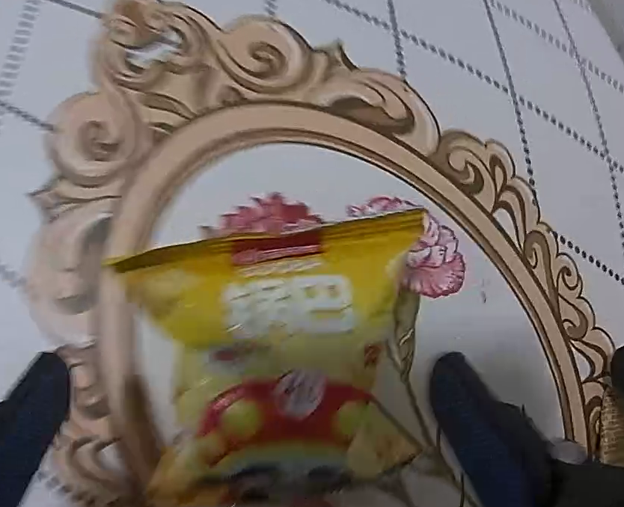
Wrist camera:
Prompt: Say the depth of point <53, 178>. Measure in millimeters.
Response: Roughly 149 mm.

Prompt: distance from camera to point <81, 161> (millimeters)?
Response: Approximately 152 mm.

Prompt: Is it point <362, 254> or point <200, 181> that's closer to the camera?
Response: Point <362, 254>, it seems.

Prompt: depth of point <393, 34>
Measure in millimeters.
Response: 189 mm or so.

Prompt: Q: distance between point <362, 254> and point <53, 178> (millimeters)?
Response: Somewhere around 116 mm.

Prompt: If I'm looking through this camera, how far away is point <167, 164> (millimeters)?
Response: Roughly 158 mm from the viewpoint.

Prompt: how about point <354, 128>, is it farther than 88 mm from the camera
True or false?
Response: true

